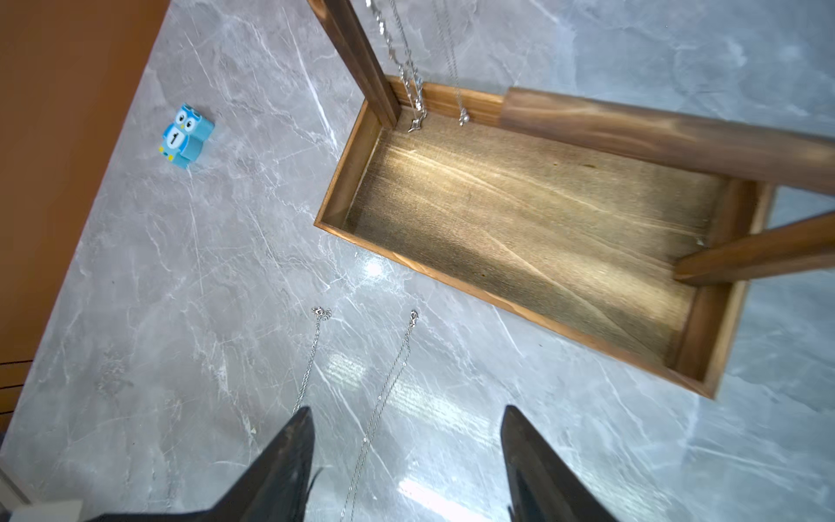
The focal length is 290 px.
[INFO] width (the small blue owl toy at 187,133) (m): 0.05
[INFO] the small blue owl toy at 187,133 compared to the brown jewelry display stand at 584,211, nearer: brown jewelry display stand
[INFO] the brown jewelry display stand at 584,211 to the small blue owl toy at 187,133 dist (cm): 47
